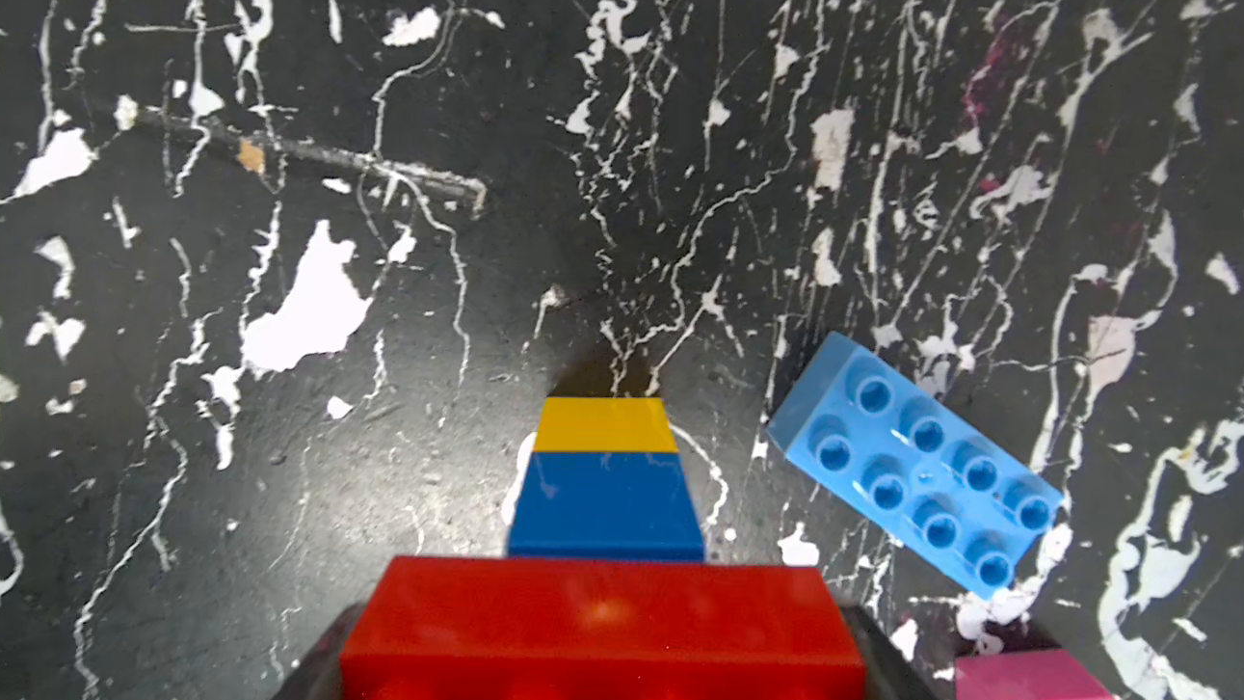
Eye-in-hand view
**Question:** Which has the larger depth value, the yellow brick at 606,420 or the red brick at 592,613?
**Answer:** yellow brick

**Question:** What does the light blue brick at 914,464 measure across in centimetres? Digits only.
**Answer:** 3.1

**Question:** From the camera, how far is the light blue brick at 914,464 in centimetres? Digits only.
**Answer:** 15.9

